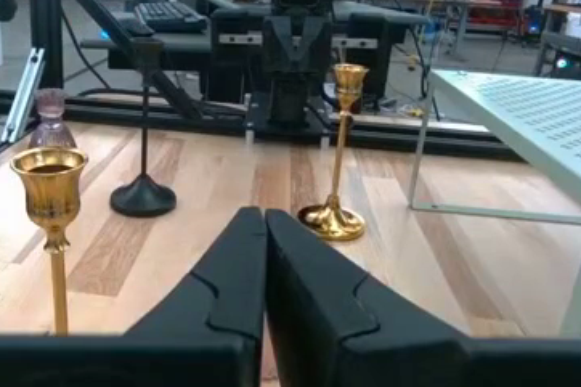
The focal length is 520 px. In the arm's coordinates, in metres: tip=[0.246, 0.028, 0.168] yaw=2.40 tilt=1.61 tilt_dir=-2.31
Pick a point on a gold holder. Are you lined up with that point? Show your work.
Gold holder: at (47, 167)
Spot straight below the gripper: below the picture
Offset right in the picture ≈ -0.085 m
Offset up in the picture ≈ 0.121 m
Picture right, in the arm's axes = (cos(yaw), sin(yaw)) = (cos(2.40), sin(2.40)) = (-0.737, 0.675)
Picture up, in the arm's axes = (-sin(yaw), cos(yaw)) = (-0.675, -0.737)
Move = offset right * picture right + offset up * picture up = -0.085 * (-0.737, 0.675) + 0.121 * (-0.675, -0.737) = (-0.019, -0.147) m
New position = tip + move = (0.246, 0.028) + (-0.019, -0.147) = (0.227, -0.119) m
Distance to move = sqrt((-0.019)^2 + (-0.147)^2) = 0.148 m
Lined up (within 0.02 m)? 0.148 >= 0.02, so no
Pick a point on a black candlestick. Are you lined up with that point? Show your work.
Black candlestick: at (143, 199)
Spot straight below the gripper: below the picture
Offset right in the picture ≈ -0.075 m
Offset up in the picture ≈ 0.383 m
Picture right, in the arm's axes = (cos(yaw), sin(yaw)) = (cos(2.40), sin(2.40)) = (-0.737, 0.675)
Picture up, in the arm's axes = (-sin(yaw), cos(yaw)) = (-0.675, -0.737)
Move = offset right * picture right + offset up * picture up = -0.075 * (-0.737, 0.675) + 0.383 * (-0.675, -0.737) = (-0.203, -0.333) m
New position = tip + move = (0.246, 0.028) + (-0.203, -0.333) = (0.043, -0.305) m
Distance to move = sqrt((-0.203)^2 + (-0.333)^2) = 0.390 m
Lined up (within 0.02 m)? 0.390 >= 0.02, so no
